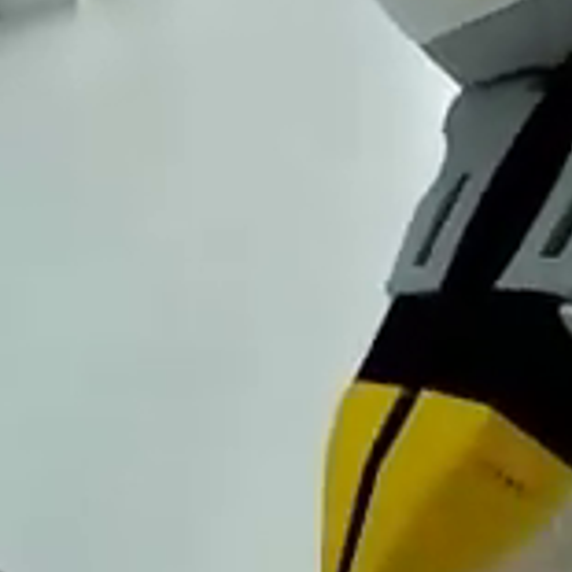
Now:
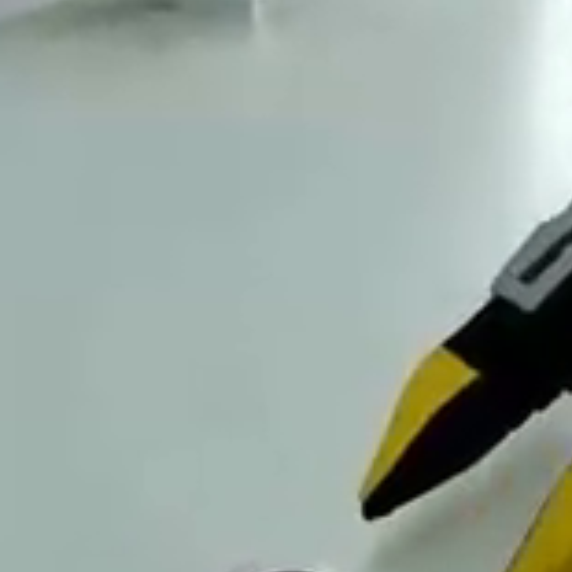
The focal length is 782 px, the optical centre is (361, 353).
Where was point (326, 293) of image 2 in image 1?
[78, 269]
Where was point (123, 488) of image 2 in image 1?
out of view
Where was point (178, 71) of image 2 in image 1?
out of view
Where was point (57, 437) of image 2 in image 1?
out of view
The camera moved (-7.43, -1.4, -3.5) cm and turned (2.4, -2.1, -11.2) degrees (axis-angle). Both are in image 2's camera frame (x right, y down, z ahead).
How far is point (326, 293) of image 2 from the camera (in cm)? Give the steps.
Match in image 1: (78, 269)
Lens distortion: too large to triangulate
Estimated depth ≈ 31.9 cm
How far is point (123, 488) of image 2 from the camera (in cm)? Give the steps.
Match in image 1: out of view, so can't triangulate
Estimated depth ≈ 22.4 cm
